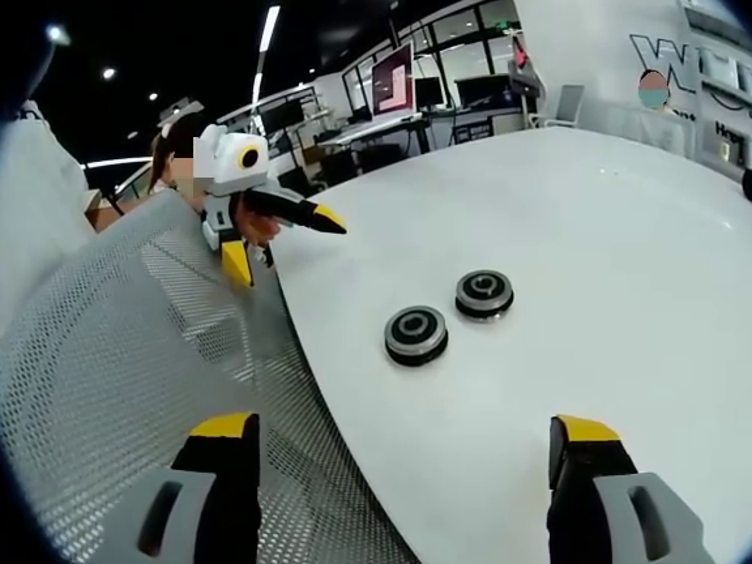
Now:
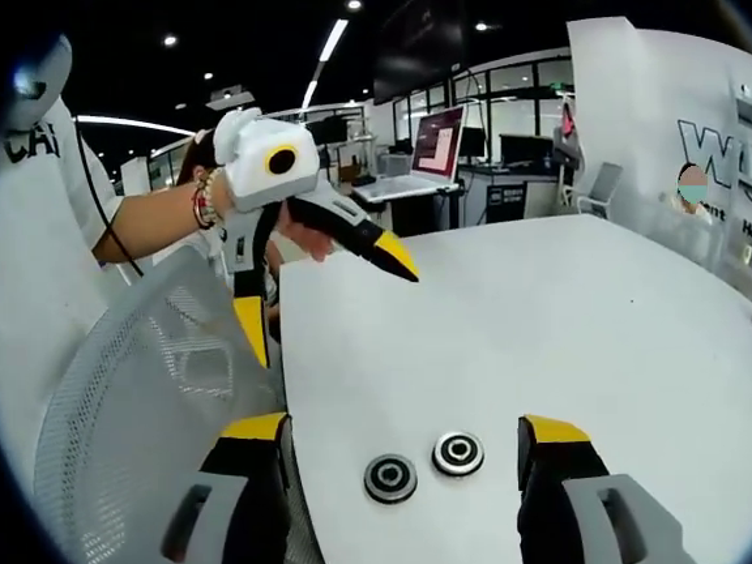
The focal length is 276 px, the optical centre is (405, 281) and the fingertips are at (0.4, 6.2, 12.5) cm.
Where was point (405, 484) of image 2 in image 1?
[433, 332]
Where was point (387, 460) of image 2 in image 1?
[407, 313]
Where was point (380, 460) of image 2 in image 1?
[399, 315]
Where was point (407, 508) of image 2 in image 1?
[439, 367]
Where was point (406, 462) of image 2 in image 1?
[429, 310]
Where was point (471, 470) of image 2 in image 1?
[502, 306]
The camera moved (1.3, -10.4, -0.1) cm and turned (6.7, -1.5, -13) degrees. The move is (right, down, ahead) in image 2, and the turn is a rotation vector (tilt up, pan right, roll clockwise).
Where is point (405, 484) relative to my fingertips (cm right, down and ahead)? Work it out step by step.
In image 1: (433, 332)
Lens distortion: too large to triangulate
Depth ≈ 17.5 cm
Right of the camera ≈ 0.0 cm
Down from the camera ≈ 16.0 cm
From the fingertips = (right, down, depth) - fingertips = (0.0, 16.0, 17.5) - (0.4, 6.2, 12.5) = (-0.4, 9.8, 5.0) cm
If I closed now, would that point be between the fingertips? no
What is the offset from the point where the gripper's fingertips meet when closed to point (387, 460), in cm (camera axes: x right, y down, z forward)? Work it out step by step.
In image 1: (407, 313)
Lens distortion: too large to triangulate
Depth ≈ 19.7 cm
Right of the camera ≈ -1.6 cm
Down from the camera ≈ 15.0 cm
From the fingertips = (right, down, depth) - fingertips = (-1.6, 15.0, 19.7) - (0.4, 6.2, 12.5) = (-2.0, 8.8, 7.2) cm
If I closed now, would that point be between the fingertips? no
